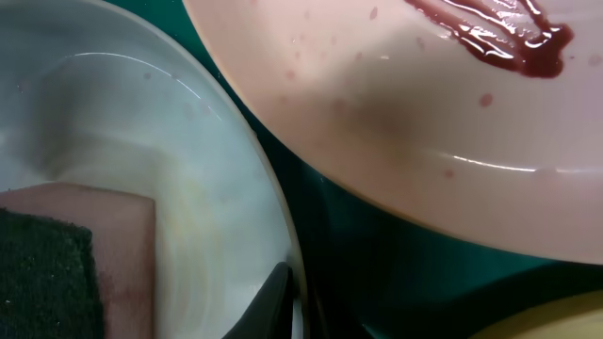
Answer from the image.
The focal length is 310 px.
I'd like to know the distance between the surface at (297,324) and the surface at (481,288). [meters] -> 0.054
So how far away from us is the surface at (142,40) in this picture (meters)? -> 0.104
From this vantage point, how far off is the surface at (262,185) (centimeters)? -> 9.9
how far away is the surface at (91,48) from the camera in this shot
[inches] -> 4.5
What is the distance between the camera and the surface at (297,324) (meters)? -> 0.091
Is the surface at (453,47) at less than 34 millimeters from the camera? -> No.
